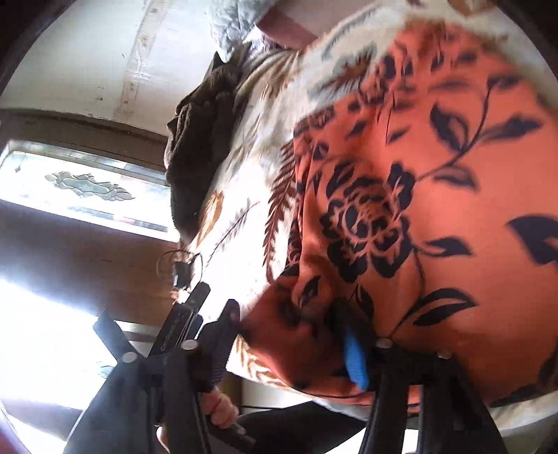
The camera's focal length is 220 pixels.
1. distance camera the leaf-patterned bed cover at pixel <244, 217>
It's 327mm away.
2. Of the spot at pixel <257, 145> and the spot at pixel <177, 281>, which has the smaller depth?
Closer: the spot at pixel <257, 145>
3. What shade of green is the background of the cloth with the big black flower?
The background of that cloth isn't green; it's orange.
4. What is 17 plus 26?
It's 43
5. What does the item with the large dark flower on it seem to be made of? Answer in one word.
Fabric
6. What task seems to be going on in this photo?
Folding or arranging a garment
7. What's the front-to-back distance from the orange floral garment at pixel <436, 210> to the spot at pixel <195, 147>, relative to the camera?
by 429mm
